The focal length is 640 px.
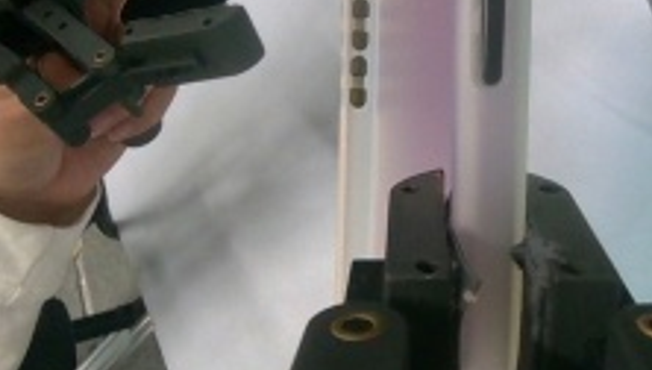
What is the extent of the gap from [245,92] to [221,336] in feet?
0.559

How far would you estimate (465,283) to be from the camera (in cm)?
8.3

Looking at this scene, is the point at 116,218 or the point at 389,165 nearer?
the point at 389,165

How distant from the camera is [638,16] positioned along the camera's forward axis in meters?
0.264

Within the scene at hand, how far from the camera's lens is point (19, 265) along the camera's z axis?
0.334 metres

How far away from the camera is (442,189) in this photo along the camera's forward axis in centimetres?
10.6

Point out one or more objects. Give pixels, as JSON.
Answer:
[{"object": "phone case", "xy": [436, 63]}]

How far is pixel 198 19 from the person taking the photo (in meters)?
0.210

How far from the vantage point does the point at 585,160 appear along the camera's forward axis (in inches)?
9.87

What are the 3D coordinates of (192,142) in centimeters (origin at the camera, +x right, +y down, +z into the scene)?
(-9.0, -2.9, 45.6)

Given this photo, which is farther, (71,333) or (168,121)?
(168,121)

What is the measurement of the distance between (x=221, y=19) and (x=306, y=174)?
0.540ft

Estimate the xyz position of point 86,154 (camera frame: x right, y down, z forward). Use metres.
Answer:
(-0.108, -0.014, 0.308)

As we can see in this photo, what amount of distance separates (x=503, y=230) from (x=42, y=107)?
0.573ft

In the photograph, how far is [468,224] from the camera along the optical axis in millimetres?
84

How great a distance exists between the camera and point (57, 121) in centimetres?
21.5

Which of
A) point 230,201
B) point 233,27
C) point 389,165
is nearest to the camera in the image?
point 389,165

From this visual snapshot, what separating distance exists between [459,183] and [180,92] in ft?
1.445
